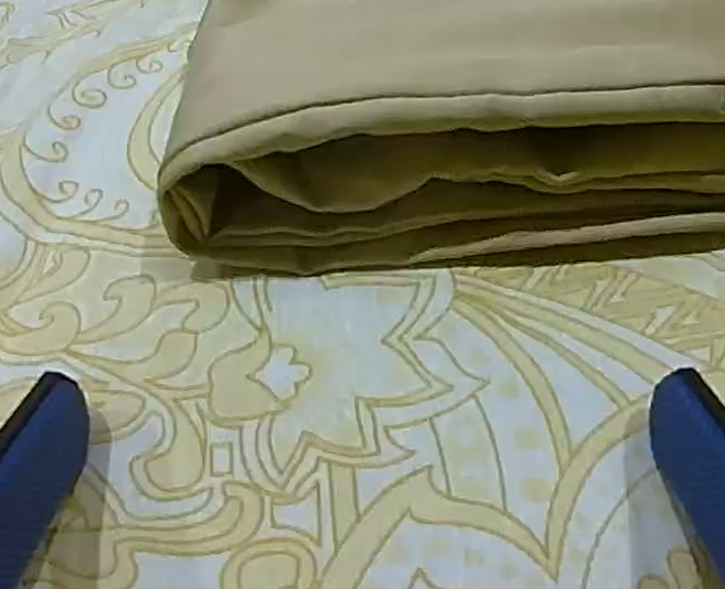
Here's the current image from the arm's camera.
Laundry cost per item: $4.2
Using depth, how far is the sheet at (x=375, y=523) from the point at (x=555, y=232), in centimetres?
Answer: The distance separating the sheet at (x=375, y=523) and the point at (x=555, y=232) is roughly 7.0 centimetres.
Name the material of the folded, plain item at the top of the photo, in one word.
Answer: Fabric
distance camera the point at (x=703, y=299)
In centimetres, please.
Answer: The point at (x=703, y=299) is at a depth of 13.3 centimetres.
Tell me how far into the scene the point at (x=14, y=23) sits, measured from the camera. In centimetres, please.
Answer: Along the camera's viewing axis, the point at (x=14, y=23) is 21.3 centimetres out.
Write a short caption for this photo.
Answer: Folded tan cloth on a patterned sheet
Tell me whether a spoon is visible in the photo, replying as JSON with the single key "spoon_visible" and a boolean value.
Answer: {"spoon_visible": false}
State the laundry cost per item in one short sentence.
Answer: The laundry cost is $4.2 per item.
